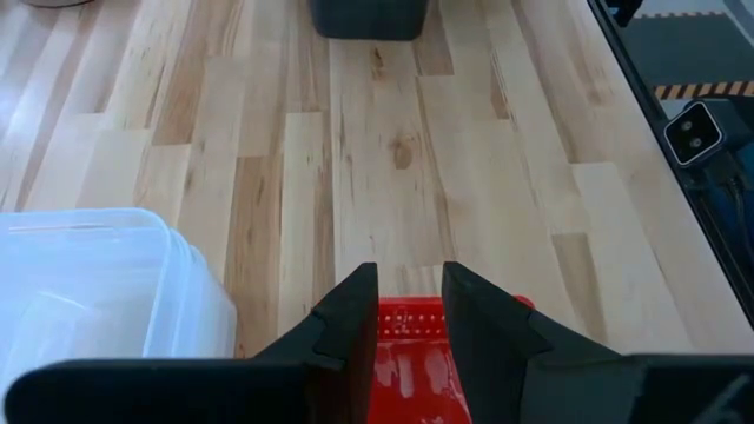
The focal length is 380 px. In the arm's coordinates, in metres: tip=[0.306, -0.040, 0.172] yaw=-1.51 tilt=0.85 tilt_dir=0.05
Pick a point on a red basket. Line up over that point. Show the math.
Red basket: at (417, 393)
Spot straight below the gripper: (392, 365)
Offset right in the picture ≈ 0.017 m
Offset up in the picture ≈ -0.018 m
Picture right, in the arm's axes = (cos(yaw), sin(yaw)) = (cos(-1.51), sin(-1.51)) = (0.061, -0.998)
Picture up, in the arm's axes = (-sin(yaw), cos(yaw)) = (0.998, 0.061)
Move = offset right × picture right + offset up × picture up = 0.017 × (0.061, -0.998) + (-0.018) × (0.998, 0.061) = (-0.017, -0.018) m
New position = tip + move = (0.306, -0.040) + (-0.017, -0.018) = (0.289, -0.058) m
Length of the move = √((-0.017)² + (-0.018)²) = 0.025 m
Lined up already (within 0.02 m)? 0.025 ≥ 0.02, so no
